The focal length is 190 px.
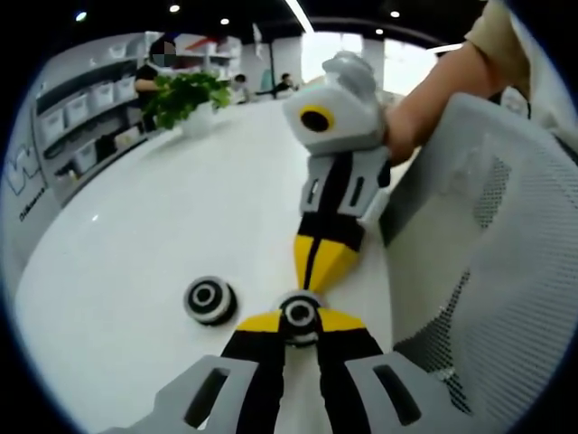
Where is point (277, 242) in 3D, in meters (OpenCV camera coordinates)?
(-0.019, 0.021, 0.200)

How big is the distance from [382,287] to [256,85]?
4.726 m

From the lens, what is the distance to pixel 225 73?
2678 millimetres

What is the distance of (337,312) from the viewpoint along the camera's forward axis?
0.327ft

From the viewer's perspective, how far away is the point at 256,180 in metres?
0.305

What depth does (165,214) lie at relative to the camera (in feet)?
0.818

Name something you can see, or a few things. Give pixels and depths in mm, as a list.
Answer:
- plant (184, 95): 483 mm
- metal wheel (300, 317): 124 mm

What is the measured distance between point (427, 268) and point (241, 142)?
505 mm

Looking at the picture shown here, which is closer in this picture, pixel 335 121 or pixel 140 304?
pixel 335 121

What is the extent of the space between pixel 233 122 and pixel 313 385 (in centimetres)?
89.8

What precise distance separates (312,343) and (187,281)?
13.2 centimetres

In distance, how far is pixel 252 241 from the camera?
203 mm

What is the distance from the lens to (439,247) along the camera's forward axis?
0.496 ft

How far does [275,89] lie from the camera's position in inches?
63.38

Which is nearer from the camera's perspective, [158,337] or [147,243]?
[158,337]

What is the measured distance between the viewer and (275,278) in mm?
168

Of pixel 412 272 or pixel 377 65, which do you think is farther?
pixel 377 65

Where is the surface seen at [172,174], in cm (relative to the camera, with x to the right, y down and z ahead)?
(-28.4, -10.9, 36.5)
